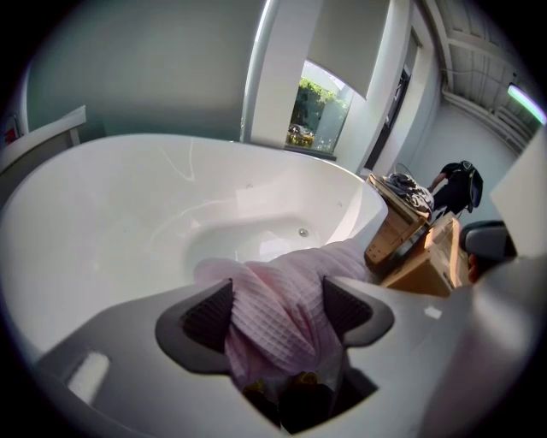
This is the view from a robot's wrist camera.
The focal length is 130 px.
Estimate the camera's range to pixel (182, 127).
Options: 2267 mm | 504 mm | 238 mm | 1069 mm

504 mm

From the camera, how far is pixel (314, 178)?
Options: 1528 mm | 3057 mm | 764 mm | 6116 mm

764 mm

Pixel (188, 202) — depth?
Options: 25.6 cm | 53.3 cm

53.3 cm

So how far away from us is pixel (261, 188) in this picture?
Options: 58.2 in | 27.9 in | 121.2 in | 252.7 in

27.9 in

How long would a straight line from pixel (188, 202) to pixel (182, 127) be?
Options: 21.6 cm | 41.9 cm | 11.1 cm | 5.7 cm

41.9 cm

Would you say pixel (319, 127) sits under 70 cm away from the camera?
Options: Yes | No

No

